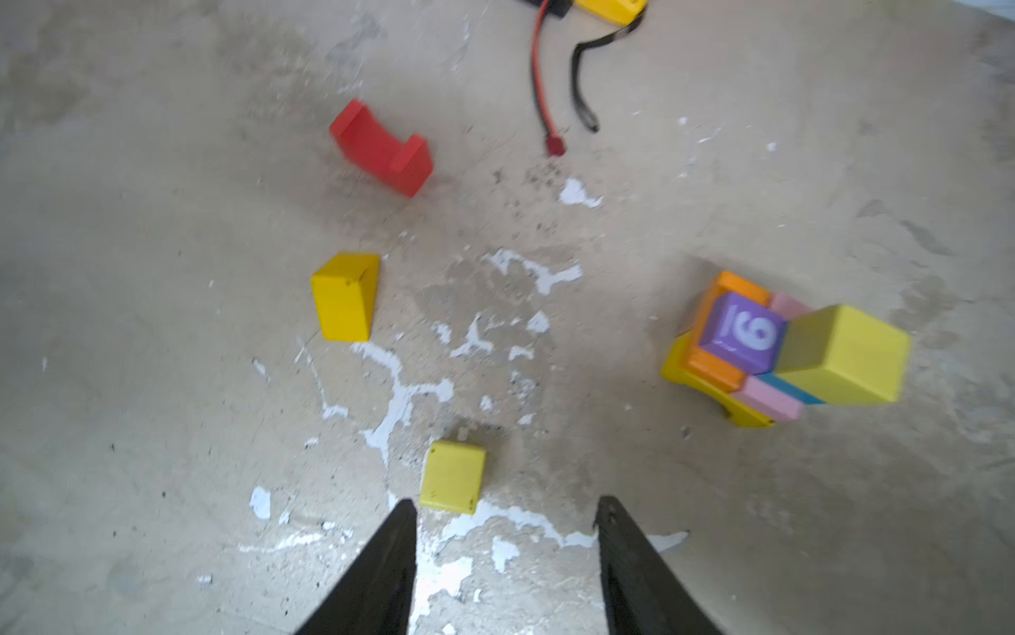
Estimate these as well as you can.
The small yellow cube measures 0.031 m across.
Between the tower and the yellow wedge block, the one that comes first in depth is the tower.
In the real scene, the tower located at (769, 352) and the yellow wedge block located at (345, 297) are separated by 0.232 m, point to point.
